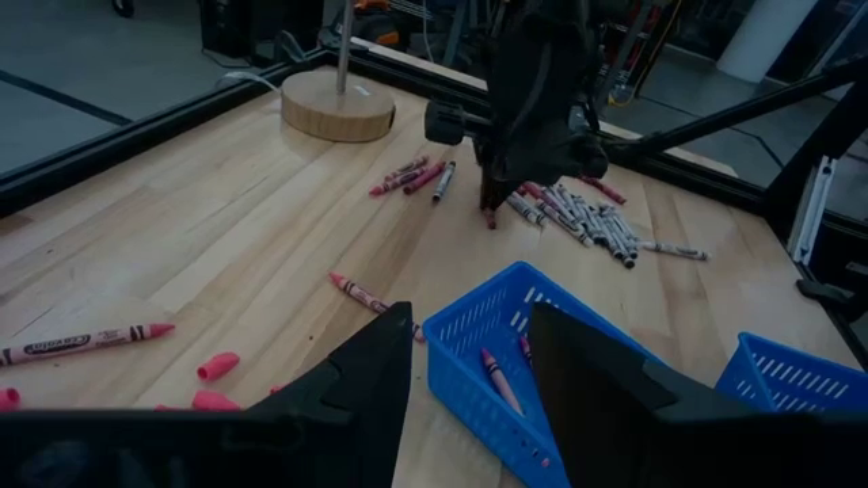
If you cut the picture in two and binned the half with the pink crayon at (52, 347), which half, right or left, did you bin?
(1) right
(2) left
2
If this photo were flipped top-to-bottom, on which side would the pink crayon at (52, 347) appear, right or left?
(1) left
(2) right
1
